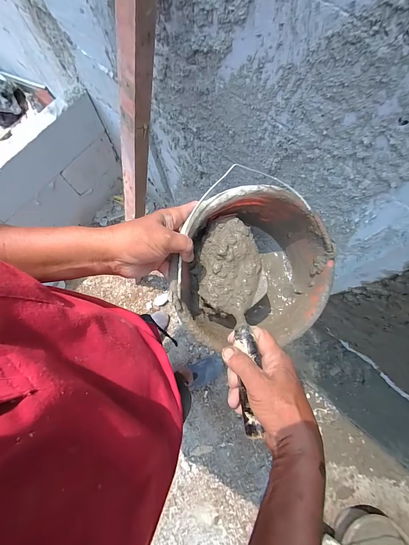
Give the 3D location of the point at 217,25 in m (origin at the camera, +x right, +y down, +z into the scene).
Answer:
(0.022, -0.423, 0.462)

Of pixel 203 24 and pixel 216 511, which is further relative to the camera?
pixel 216 511

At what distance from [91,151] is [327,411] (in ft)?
5.729

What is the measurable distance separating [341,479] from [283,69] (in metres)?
1.702

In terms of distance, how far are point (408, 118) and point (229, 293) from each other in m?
0.351

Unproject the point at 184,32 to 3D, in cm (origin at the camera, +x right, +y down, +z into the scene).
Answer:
(-3.9, -46.6, 52.2)

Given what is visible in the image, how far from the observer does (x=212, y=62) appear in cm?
53.2

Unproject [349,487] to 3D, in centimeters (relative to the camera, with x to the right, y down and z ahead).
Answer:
(71.6, 106.1, 133.1)

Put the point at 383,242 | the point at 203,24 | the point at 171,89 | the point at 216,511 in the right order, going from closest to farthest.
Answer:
the point at 203,24 < the point at 383,242 < the point at 171,89 < the point at 216,511

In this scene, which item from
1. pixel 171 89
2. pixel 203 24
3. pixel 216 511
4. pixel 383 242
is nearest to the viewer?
pixel 203 24

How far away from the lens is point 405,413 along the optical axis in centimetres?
135.1

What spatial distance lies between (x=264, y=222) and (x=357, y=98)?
8.80 inches

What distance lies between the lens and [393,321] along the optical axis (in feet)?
2.673

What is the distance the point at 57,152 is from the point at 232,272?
1151 millimetres

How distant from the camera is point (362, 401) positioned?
134.1 cm

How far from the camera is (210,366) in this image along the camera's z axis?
1.309 meters

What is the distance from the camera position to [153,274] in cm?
149.9

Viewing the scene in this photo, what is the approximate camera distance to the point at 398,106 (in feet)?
1.228

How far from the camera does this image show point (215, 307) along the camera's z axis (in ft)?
1.249

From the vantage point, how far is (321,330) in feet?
4.490

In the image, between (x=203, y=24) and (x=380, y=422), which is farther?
(x=380, y=422)

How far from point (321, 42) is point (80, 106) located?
1.040 metres
